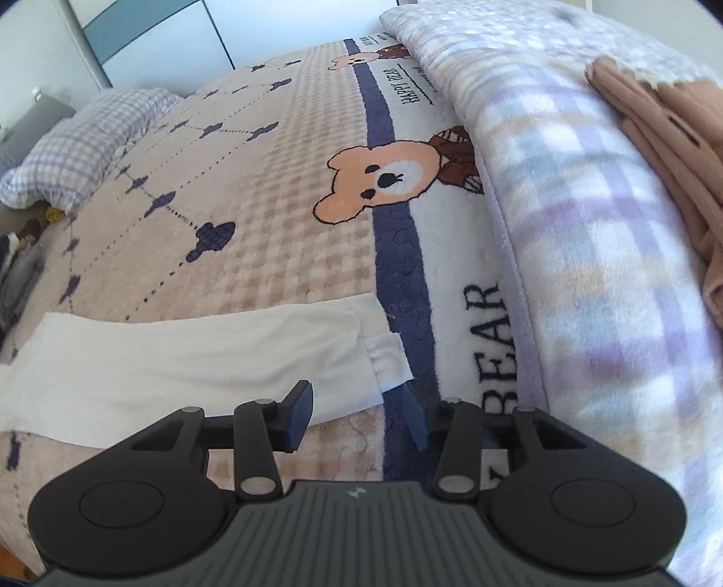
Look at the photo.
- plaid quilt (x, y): (587, 226)
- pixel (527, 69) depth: 0.18 m.
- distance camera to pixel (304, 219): 0.31 m.
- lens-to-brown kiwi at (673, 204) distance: Not in view.
